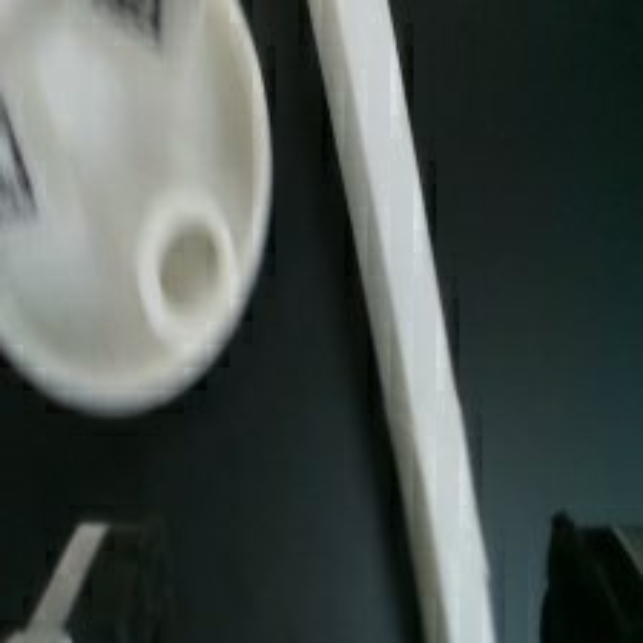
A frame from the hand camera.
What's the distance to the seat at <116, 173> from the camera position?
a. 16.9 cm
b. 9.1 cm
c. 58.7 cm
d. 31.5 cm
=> a.
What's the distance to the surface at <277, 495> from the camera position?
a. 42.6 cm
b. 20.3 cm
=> b.
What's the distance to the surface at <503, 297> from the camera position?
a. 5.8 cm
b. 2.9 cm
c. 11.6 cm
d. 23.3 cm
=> d.
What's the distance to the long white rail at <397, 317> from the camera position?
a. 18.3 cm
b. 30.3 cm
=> a.
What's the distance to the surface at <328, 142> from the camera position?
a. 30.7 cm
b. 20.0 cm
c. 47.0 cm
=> b.
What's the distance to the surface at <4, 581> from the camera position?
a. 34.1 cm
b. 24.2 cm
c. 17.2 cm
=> c.
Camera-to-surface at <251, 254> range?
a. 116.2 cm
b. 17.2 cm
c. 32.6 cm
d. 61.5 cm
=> b.
